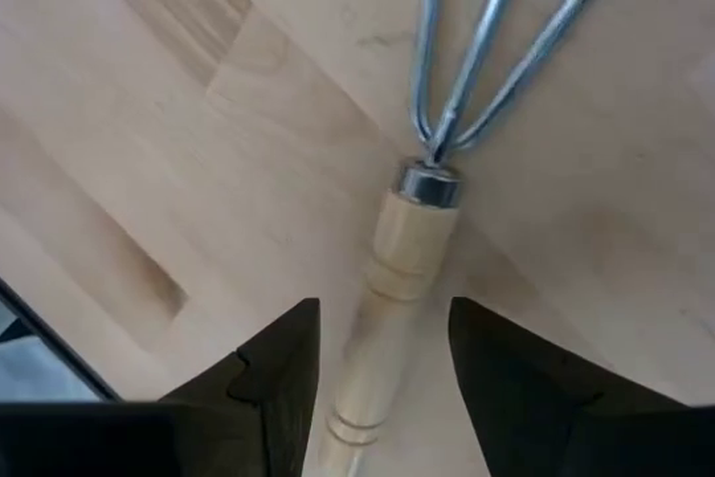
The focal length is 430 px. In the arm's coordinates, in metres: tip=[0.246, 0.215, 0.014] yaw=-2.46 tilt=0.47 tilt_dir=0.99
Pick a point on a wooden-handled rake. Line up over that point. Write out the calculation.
Wooden-handled rake: pixel (400, 252)
Going straight down, the gripper lands at: (382, 315)
Gap right in the picture ~ 0.004 m
Gap up in the picture ~ 0.019 m
Picture right, in the arm's axes = (cos(yaw), sin(yaw)) = (cos(-2.46), sin(-2.46)) = (-0.777, -0.630)
Picture up, in the arm's axes = (-sin(yaw), cos(yaw)) = (0.630, -0.777)
Move = gap right * picture right + gap up * picture up = 0.004 * (-0.777, -0.630) + 0.019 * (0.630, -0.777) = (0.009, -0.017) m
Target = tip + move = (0.246, 0.215) + (0.009, -0.017) = (0.255, 0.198) m
Length of the move = sqrt(0.009**2 + (-0.017)**2) = 0.019 m
Lined up before the move (within 0.02 m)? 0.019 < 0.02, so yes
